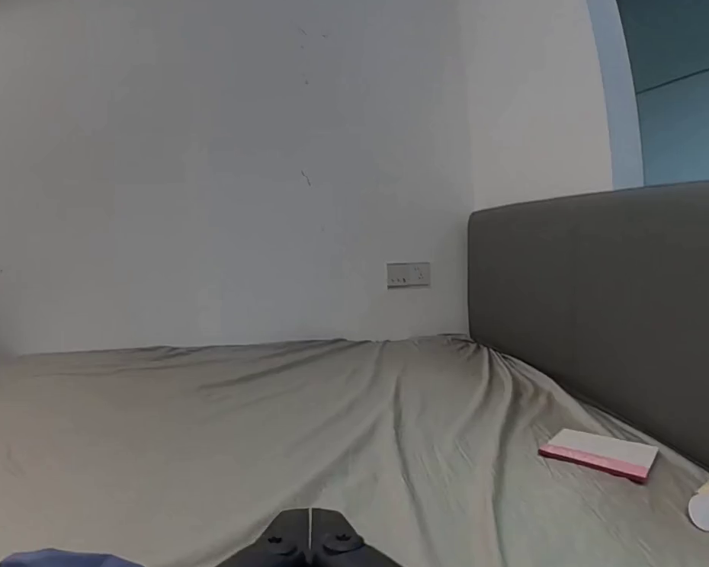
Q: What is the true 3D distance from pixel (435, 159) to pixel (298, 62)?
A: That's roughly 0.67 m.
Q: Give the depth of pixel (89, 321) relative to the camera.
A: Pixel (89, 321) sits about 1.55 m away.
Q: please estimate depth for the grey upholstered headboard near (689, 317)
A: Around 0.64 m.
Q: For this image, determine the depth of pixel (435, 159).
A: About 1.70 m from the camera.
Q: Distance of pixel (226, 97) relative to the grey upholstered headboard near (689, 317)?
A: That's roughly 1.64 m.
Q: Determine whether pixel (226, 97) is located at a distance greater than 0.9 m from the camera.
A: Yes.
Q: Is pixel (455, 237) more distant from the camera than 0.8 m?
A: Yes.
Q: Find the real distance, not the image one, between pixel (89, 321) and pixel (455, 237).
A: They're about 1.54 m apart.
